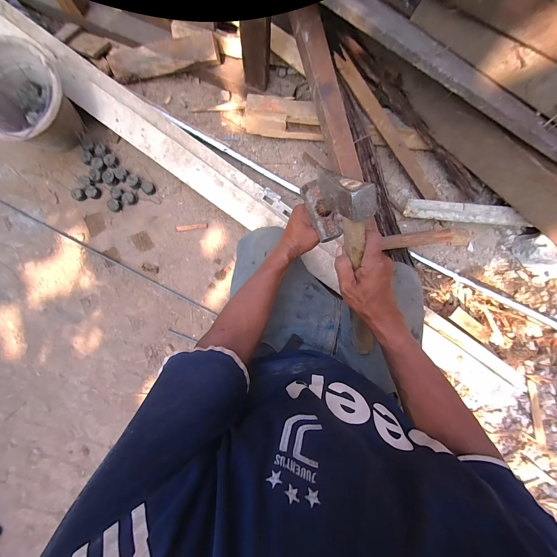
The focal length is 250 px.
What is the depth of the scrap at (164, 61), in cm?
73.1
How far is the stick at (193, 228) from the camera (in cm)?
76.8
